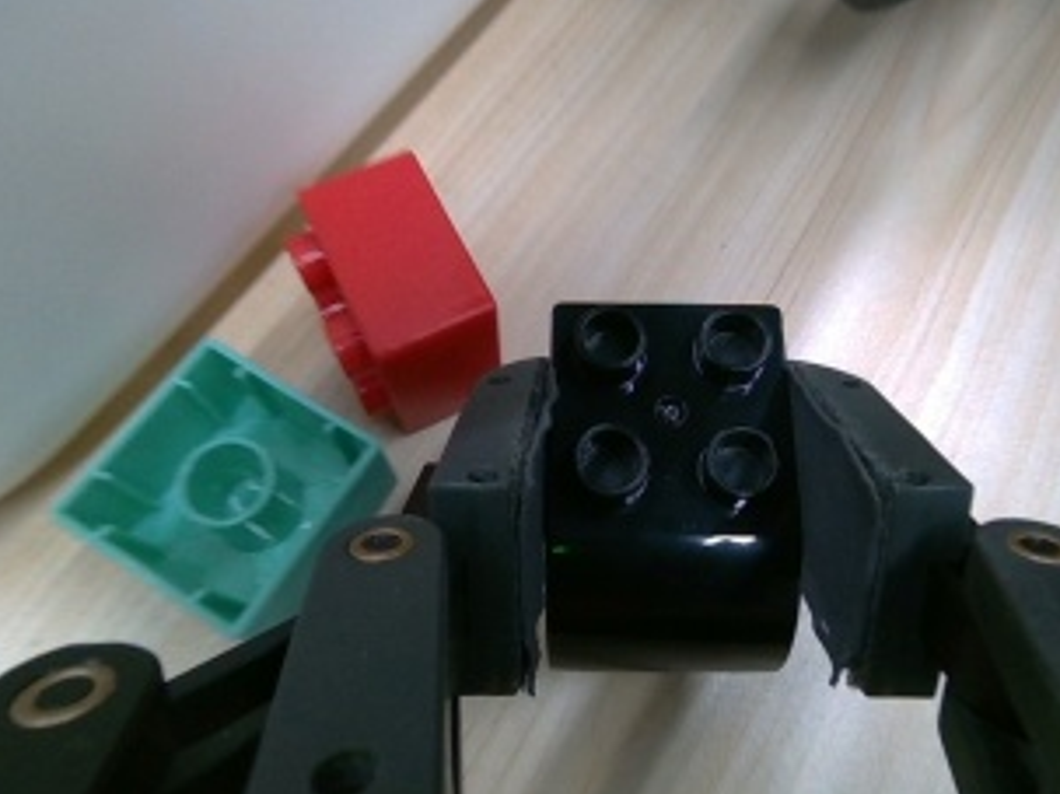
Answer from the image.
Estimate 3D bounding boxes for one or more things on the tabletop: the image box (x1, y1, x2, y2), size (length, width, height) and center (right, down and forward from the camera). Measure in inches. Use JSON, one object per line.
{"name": "black plastic object", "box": [791, 364, 973, 696], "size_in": [1.7, 0.4, 2.1], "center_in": [1.6, 0.7, 4.0]}

